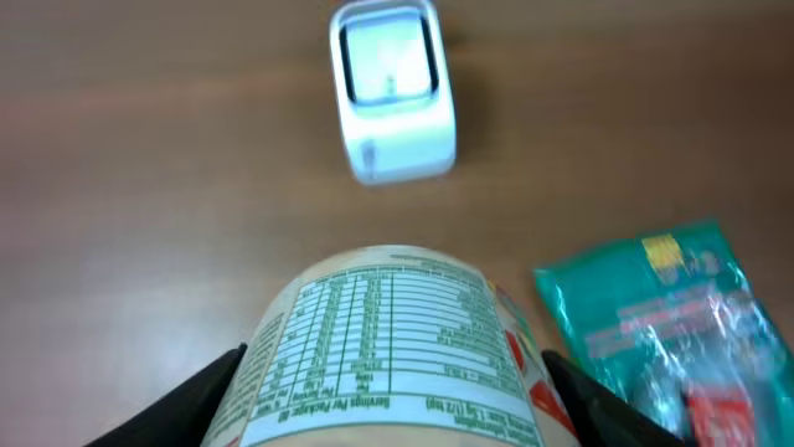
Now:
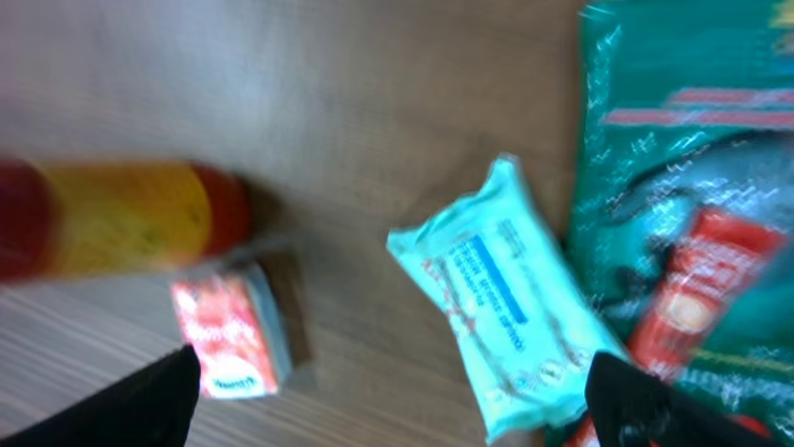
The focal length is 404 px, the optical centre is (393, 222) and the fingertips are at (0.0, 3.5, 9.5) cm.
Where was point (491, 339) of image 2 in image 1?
out of view
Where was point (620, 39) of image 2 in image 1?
[563, 286]
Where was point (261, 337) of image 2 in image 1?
out of view
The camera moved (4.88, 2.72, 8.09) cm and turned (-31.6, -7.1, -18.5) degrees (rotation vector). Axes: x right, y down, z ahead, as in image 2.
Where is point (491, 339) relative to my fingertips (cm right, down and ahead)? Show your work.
Match in image 1: out of view, so can't triangulate
Estimated depth ≈ 20.0 cm
Right of the camera = (x − centre x) × depth ÷ focal length = (491 − 393) × 20.0 ÷ 404 = 4.9 cm
Down from the camera = (y − centre y) × depth ÷ focal length = (339 − 222) × 20.0 ÷ 404 = 5.8 cm
Offset = (right, down, depth) − fingertips = (4.9, 5.8, 20.0) − (0.0, 3.5, 9.5) = (4.9, 2.3, 10.5) cm
Would the fingertips close on that exact spot? no
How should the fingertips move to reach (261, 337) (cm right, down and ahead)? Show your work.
Match in image 1: out of view, so can't triangulate
Estimated depth ≈ 22.8 cm
Right of the camera = (x − centre x) × depth ÷ focal length = (261 − 393) × 22.8 ÷ 404 = -7.4 cm
Down from the camera = (y − centre y) × depth ÷ focal length = (337 − 222) × 22.8 ÷ 404 = 6.5 cm
Offset = (right, down, depth) − fingertips = (-7.4, 6.5, 22.8) − (0.0, 3.5, 9.5) = (-7.4, 3.0, 13.3) cm
Would the fingertips close on that exact spot? no
